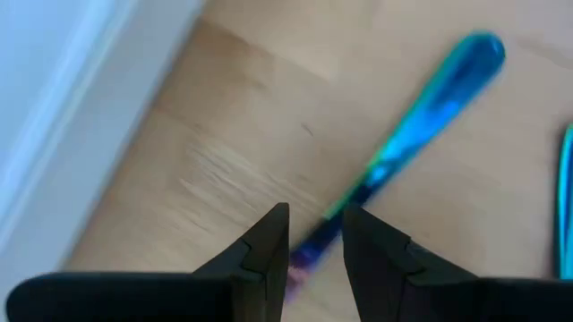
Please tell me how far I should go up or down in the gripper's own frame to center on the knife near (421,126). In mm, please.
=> 27 mm up
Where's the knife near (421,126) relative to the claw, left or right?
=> right
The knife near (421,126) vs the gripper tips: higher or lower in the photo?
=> higher
